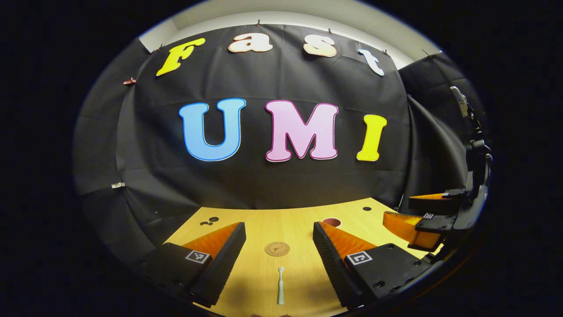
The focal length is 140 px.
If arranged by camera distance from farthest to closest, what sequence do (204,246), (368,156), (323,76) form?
(368,156), (323,76), (204,246)

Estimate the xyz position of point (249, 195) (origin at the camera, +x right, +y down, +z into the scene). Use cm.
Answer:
(-15.7, 19.2, 68.0)

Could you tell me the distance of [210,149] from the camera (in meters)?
0.58

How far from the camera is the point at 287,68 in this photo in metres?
0.55

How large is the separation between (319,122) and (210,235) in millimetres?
658

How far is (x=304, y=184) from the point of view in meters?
0.69

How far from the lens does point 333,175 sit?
2.301ft

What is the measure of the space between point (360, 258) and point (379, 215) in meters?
0.73

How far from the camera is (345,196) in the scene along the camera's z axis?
2.437ft

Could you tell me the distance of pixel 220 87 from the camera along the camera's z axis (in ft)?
1.74

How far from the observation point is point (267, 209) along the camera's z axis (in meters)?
0.71

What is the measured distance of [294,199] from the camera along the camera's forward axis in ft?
2.34

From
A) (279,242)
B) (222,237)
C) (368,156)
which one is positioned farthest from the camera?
(368,156)

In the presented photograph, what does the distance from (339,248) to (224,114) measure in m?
0.64

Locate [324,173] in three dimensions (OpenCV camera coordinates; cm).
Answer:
(22.6, 6.5, 69.4)

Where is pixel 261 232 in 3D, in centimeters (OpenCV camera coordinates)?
(-7.9, 33.0, 51.1)

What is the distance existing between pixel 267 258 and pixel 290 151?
1.676ft

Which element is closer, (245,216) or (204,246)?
(204,246)

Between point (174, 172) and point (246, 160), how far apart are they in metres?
0.40

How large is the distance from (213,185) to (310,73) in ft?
2.64

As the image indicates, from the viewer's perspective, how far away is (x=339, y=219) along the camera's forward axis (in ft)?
1.89

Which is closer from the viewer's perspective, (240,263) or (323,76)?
(240,263)

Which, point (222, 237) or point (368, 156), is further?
point (368, 156)
